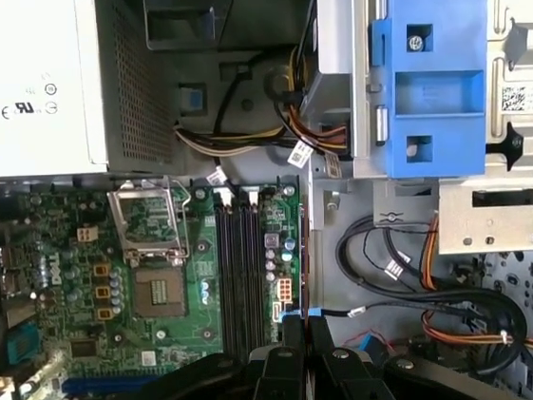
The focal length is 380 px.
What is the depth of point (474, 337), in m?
0.268
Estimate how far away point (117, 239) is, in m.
0.307
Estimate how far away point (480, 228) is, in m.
0.166
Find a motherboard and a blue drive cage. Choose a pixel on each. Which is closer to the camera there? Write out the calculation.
Motherboard: at (143, 282), depth ≈ 31.0 cm
Blue drive cage: at (428, 45), depth ≈ 15.0 cm
Compare the depths: 15.0 < 31.0
Answer: blue drive cage
